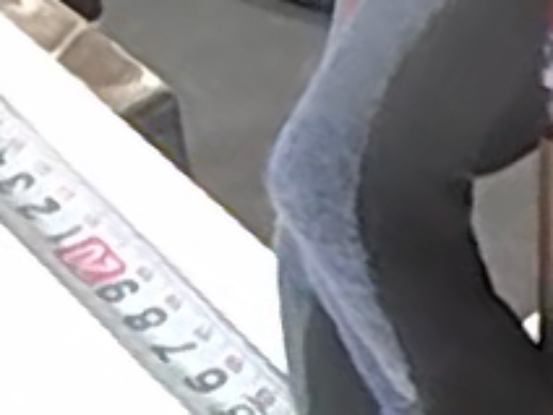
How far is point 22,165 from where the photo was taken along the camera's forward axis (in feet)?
1.066

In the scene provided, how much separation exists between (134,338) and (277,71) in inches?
50.66

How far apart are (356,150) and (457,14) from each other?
2.2cm

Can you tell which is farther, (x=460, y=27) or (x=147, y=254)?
(x=147, y=254)

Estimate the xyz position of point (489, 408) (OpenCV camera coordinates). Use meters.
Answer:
(0.028, 0.027, 0.207)

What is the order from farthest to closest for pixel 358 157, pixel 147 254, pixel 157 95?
pixel 157 95 → pixel 147 254 → pixel 358 157

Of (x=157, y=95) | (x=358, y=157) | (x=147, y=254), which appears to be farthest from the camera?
(x=157, y=95)

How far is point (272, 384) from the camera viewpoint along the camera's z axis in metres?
0.279

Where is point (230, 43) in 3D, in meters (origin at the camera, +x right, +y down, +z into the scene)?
(-0.045, -0.162, 1.534)

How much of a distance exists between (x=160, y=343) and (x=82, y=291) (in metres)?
0.020

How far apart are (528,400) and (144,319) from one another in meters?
0.101

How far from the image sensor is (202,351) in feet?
0.935

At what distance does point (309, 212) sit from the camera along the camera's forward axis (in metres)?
0.198

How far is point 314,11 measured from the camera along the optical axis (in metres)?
1.549

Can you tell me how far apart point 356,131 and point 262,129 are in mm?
1337

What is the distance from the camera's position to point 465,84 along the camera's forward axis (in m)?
0.201

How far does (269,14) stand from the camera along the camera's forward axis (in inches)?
61.12

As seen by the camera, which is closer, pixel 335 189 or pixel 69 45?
pixel 335 189

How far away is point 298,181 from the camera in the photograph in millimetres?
197

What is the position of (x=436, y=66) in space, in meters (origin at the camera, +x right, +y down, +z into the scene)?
(0.020, -0.018, 0.198)

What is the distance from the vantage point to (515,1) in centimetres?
20.0
